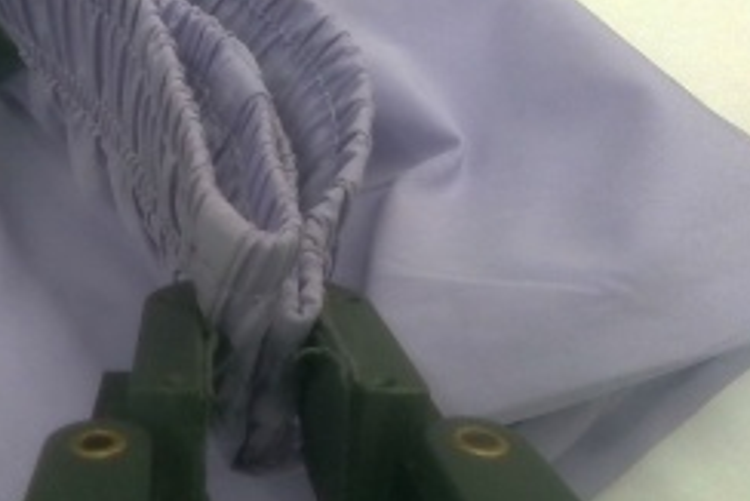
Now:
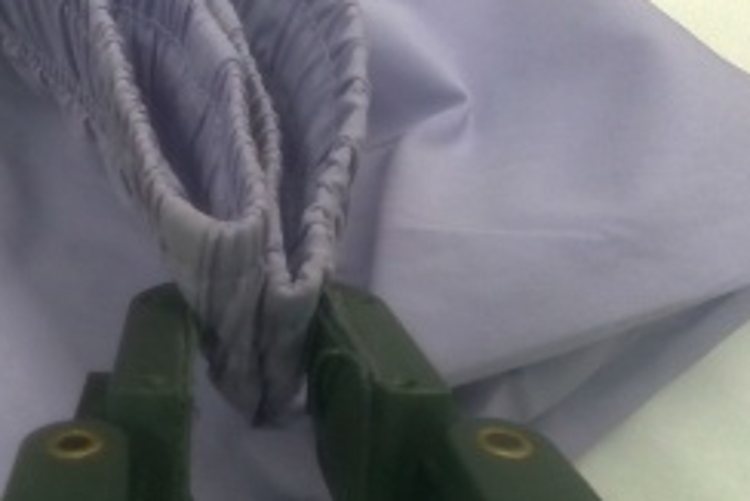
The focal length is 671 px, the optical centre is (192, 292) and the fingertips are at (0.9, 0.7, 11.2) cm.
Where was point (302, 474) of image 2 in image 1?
out of view
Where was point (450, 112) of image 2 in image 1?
[444, 156]
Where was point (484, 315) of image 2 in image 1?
[476, 372]
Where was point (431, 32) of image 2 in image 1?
[427, 74]
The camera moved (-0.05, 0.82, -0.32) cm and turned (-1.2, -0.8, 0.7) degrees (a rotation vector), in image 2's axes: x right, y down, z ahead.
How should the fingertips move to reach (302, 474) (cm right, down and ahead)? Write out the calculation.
Match in image 1: out of view, so can't triangulate
Depth ~ 12.4 cm
Right of the camera = (x - centre x) * depth / focal length = (302 - 192) * 12.4 / 671 = 2.0 cm
Down from the camera = (y - centre y) * depth / focal length = (474 - 292) * 12.4 / 671 = 3.4 cm
Offset = (right, down, depth) - fingertips = (2.0, 3.4, 12.4) - (0.9, 0.7, 11.2) = (1.1, 2.7, 1.2) cm
Between the fingers? no
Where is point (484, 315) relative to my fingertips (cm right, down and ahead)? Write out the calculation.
Match in image 1: (476, 372)
Lens distortion: small
Corrected for the turn = (476, 372) rotated by (1.2, 0.8, -0.7) degrees = (487, 355)
Disparity in y = 355 - 315 = 40 px
Pixels from centre = 355 - 292 = 63 px
Depth = (focal length * move down - pixels from centre * move ahead) / disparity = (671 * 0.82 - 63 * (-0.32)) / 40 = (550.22 - (-20.16)) / 40 = 570.38 / 40 = 14.3 cm
Right of the camera = (x - centre x) * depth / focal length = (484 - 192) * 14.3 / 671 = 6.2 cm
Down from the camera = (y - centre y) * depth / focal length = (315 - 292) * 14.3 / 671 = 0.5 cm
Offset = (right, down, depth) - fingertips = (6.2, 0.5, 14.3) - (0.9, 0.7, 11.2) = (5.3, -0.2, 3.1) cm
Between the fingers? no
